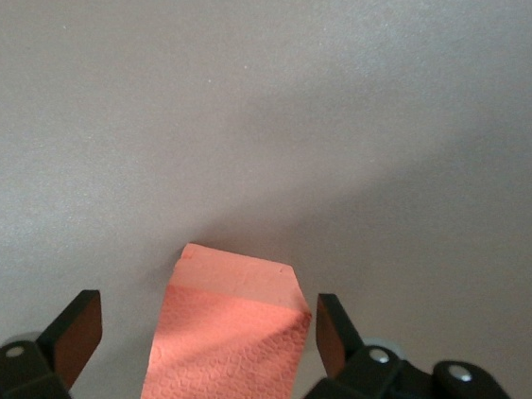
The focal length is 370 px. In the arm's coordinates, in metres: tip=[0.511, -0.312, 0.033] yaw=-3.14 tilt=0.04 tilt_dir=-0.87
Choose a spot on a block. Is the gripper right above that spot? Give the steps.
Block: pixel (234, 320)
Going straight down, the gripper lands at: (209, 314)
Gap right in the image: about 0.012 m
Gap up in the image: about 0.007 m
Image right, in the arm's axes = (cos(yaw), sin(yaw)) = (cos(-3.14), sin(-3.14)) = (-1.000, -0.002)
Image up, in the arm's axes = (-sin(yaw), cos(yaw)) = (0.002, -1.000)
Move = gap right * image right + gap up * image up = 0.012 * (-1.000, -0.002) + 0.007 * (0.002, -1.000) = (-0.012, -0.007) m
Goal = tip + move = (0.511, -0.312) + (-0.012, -0.007) = (0.499, -0.319) m
Distance to move = sqrt((-0.012)^2 + (-0.007)^2) = 0.014 m
Lined up (within 0.02 m)? 0.014 < 0.02, so yes
